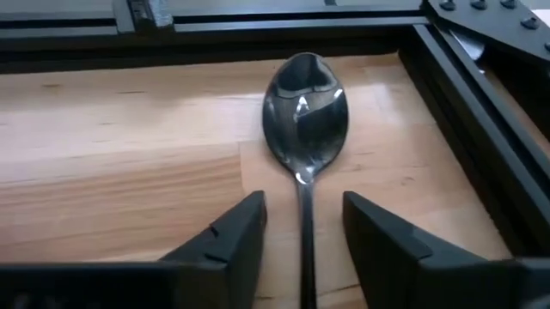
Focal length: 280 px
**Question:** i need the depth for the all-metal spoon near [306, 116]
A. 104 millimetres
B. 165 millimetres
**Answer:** A.

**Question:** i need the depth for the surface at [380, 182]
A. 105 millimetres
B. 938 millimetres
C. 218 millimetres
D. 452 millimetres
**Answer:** A.

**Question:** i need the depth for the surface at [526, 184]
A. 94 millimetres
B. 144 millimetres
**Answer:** A.

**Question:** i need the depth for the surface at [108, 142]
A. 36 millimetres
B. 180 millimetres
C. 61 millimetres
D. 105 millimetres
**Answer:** D.

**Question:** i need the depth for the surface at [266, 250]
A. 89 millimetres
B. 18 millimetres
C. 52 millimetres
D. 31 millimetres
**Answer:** A.

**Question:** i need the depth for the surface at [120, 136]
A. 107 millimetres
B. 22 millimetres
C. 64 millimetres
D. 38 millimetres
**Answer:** A.

